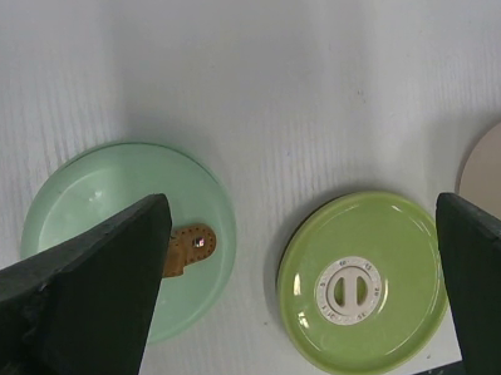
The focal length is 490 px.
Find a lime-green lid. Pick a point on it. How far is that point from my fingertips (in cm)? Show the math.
Where the fingertips would meet: pixel (300, 202), depth ≈ 14.9 cm
Lime-green lid: pixel (363, 300), depth ≈ 30.0 cm
Forward = object depth - fingertip depth = 30.0 - 14.9 = 15.1 cm
Right of the fingertips ≈ 3.6 cm
Down from the fingertips ≈ 8.0 cm
Distance = √(forward² + right² + down²) = √(15.1² + 3.6² + 8.0²) = 17.5 cm
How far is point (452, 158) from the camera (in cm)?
32.6
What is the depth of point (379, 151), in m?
0.309
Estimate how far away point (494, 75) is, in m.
0.333
